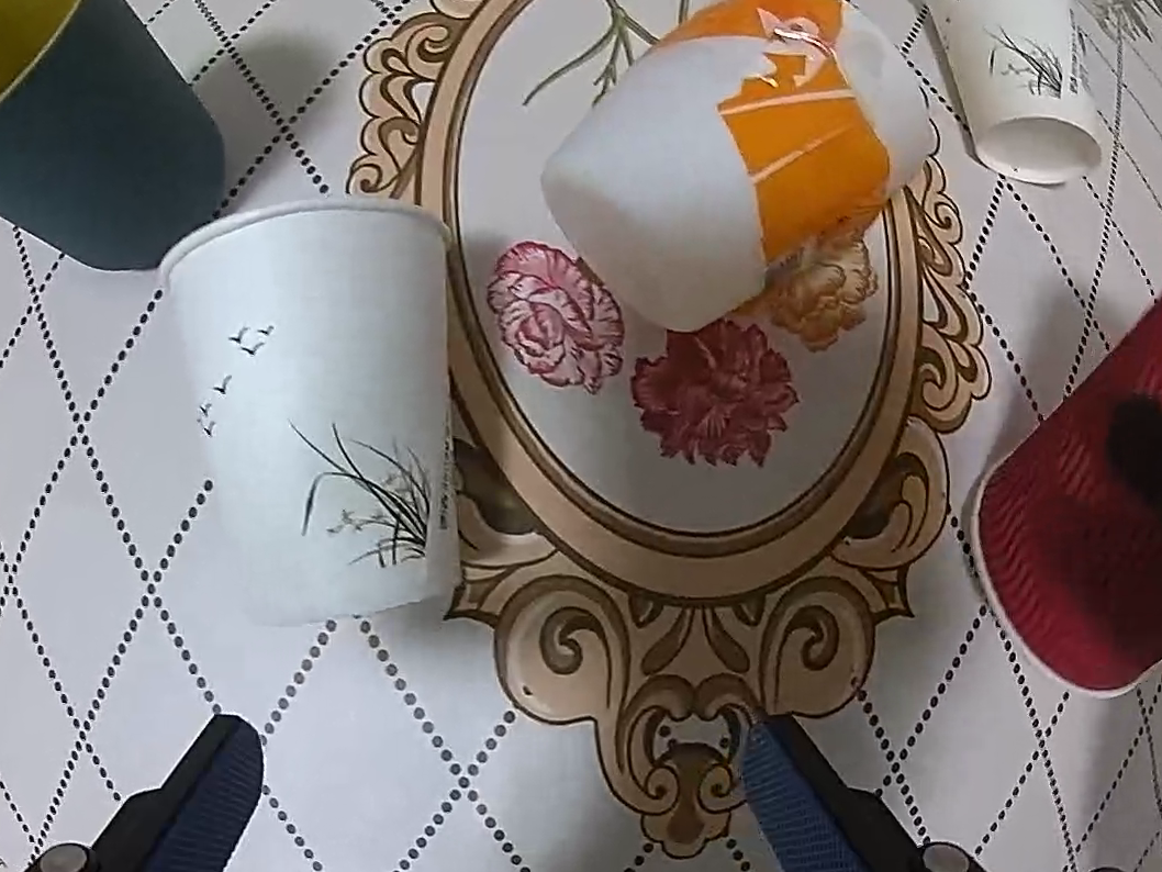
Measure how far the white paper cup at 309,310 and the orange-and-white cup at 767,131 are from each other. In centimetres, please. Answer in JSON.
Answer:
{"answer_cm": 10.7}
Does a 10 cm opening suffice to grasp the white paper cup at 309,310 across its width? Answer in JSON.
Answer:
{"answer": true}
